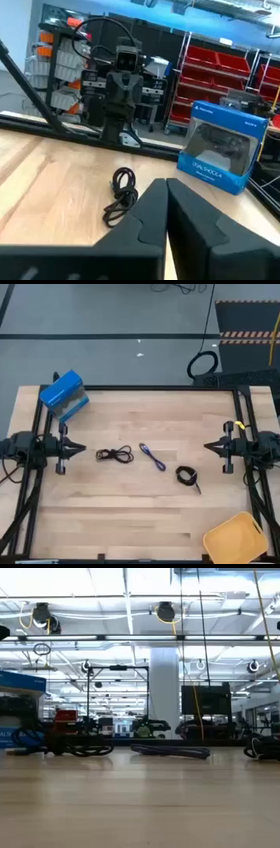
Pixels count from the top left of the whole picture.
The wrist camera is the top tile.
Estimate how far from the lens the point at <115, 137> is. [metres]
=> The camera is 0.750 metres from the point at <115, 137>.
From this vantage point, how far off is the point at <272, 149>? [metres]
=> Looks like 3.563 metres.
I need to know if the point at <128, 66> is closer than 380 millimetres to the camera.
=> no
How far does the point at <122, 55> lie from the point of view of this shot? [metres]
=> The depth is 0.588 metres.
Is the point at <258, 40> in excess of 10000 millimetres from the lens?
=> no
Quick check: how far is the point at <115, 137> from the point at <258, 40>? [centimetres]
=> About 474.7 centimetres, straight-line.
